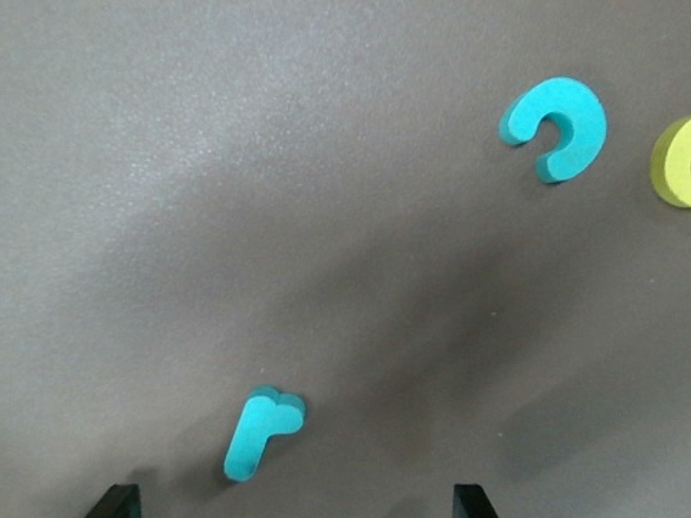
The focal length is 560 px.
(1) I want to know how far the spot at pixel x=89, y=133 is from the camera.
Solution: about 5.5 in
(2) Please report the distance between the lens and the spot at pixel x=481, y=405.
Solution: about 6.1 in
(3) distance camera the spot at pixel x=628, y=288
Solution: about 6.1 in
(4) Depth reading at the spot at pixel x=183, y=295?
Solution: about 5.7 in
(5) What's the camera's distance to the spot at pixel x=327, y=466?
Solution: about 6.1 in
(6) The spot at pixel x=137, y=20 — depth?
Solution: about 5.4 in
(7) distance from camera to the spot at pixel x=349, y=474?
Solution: about 6.1 in
